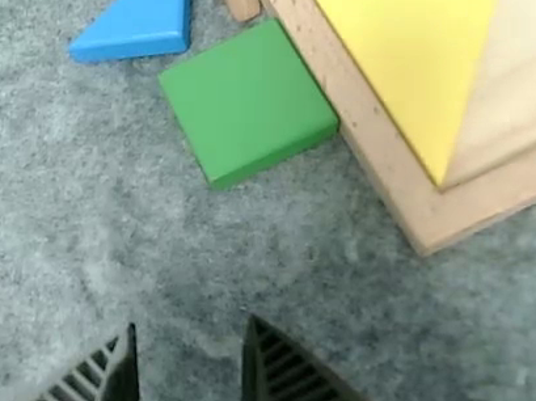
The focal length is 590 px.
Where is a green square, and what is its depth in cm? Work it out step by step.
Pixel: (250, 101)
Edge pixels: (185, 134), (310, 72)
Span in the image = √((310 − 185)² + (134 − 72)²) = 140 px
Actual span ≈ 3.4 cm
Distance = focal length × actual span ÷ span in the image = 590 × 3.4 ÷ 140 = 14.3 cm
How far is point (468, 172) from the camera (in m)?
0.133
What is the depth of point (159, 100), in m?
0.164
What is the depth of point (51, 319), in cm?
15.7
